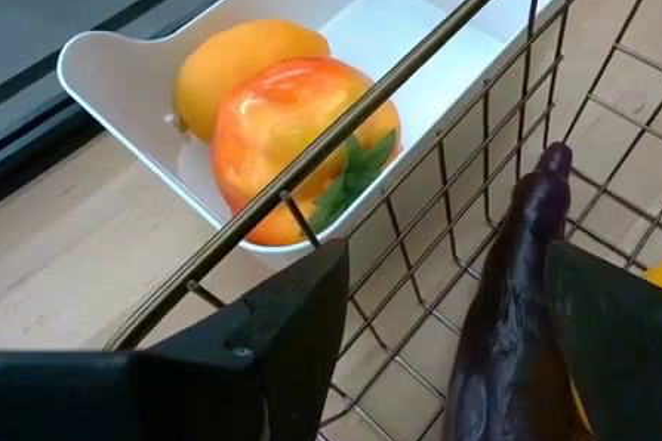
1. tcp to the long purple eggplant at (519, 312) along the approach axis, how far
About 3.4 centimeters
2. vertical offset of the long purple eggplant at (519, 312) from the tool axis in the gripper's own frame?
3.6 centimeters down
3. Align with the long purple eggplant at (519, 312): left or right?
Right
